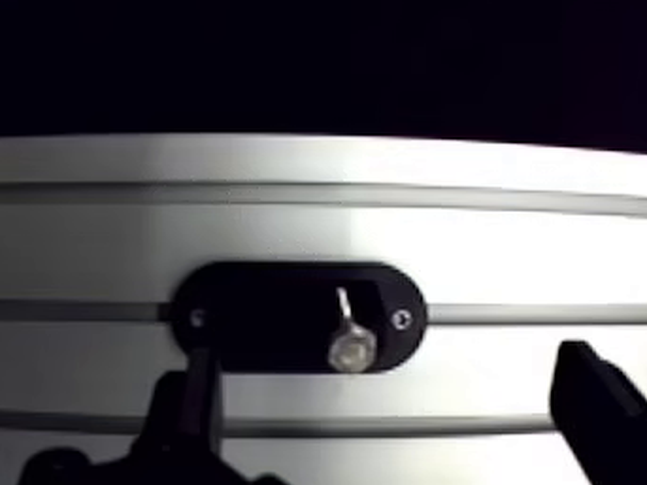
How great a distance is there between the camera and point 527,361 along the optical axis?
31.1 centimetres

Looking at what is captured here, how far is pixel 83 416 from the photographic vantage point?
0.978 ft

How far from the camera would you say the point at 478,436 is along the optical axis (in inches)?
12.32

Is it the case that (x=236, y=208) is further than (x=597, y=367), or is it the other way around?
(x=236, y=208)

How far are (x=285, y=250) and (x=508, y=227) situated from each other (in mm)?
96

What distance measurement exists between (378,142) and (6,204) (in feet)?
0.522

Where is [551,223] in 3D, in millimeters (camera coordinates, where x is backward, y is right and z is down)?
(-308, 100, -9)

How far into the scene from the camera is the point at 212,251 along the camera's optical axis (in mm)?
295

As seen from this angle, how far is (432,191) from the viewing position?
0.307m

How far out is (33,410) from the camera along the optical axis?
0.960 feet

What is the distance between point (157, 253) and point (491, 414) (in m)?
0.161

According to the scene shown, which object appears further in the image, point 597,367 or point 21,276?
point 21,276

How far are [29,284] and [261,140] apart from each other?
11.5 cm

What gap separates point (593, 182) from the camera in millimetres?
308

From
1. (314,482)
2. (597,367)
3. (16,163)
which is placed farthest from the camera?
(314,482)

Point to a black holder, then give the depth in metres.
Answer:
(261, 316), 0.288 metres

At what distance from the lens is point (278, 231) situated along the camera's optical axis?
0.297 m

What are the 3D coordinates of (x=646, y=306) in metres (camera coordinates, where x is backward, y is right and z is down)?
(-0.321, 0.155, 0.029)
